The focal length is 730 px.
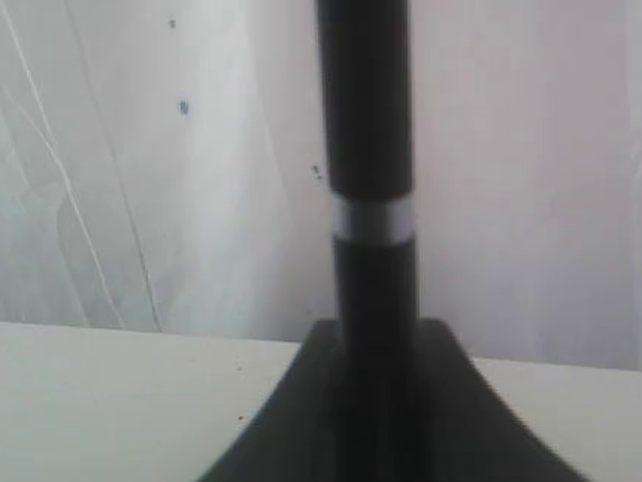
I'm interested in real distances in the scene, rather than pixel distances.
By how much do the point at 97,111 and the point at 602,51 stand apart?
393 millimetres

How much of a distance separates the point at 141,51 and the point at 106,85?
0.048 meters

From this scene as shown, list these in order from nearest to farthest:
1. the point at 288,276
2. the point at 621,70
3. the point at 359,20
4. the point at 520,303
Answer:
the point at 359,20 → the point at 621,70 → the point at 520,303 → the point at 288,276

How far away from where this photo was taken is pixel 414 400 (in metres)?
0.098

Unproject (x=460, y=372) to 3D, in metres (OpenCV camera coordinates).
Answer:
(0.018, 0.017, 0.097)

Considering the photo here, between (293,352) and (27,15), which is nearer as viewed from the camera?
(293,352)

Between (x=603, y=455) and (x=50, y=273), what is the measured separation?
528 millimetres

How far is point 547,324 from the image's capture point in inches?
21.60

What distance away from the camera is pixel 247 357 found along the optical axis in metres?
0.522

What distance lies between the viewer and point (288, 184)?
1.843 ft

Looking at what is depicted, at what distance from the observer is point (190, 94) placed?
563 mm

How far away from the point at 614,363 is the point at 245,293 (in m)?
0.296

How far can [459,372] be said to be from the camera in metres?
0.097

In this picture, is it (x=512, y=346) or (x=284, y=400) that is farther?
(x=512, y=346)

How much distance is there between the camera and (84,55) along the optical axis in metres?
0.585

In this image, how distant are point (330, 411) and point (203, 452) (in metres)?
0.376

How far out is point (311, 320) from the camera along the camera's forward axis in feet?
2.016

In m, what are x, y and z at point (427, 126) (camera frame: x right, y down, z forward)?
(0.074, -0.080, 0.501)

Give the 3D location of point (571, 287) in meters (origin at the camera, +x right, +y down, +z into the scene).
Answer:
(0.180, 0.033, 0.526)

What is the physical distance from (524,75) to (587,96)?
0.041 m

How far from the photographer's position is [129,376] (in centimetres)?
52.6

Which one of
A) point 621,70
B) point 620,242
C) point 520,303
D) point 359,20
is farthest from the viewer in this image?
point 520,303
